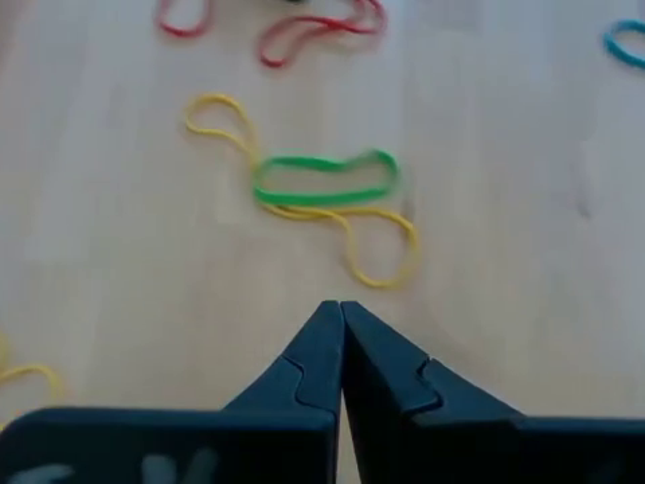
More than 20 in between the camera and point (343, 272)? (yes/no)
No
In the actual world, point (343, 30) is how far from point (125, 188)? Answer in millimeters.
Close to 156 mm.
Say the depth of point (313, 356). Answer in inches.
About 2.9 in.
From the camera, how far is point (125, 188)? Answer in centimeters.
Roughly 21.8 cm from the viewpoint.
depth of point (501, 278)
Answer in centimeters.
Roughly 21.3 cm.
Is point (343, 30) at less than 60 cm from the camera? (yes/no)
Yes
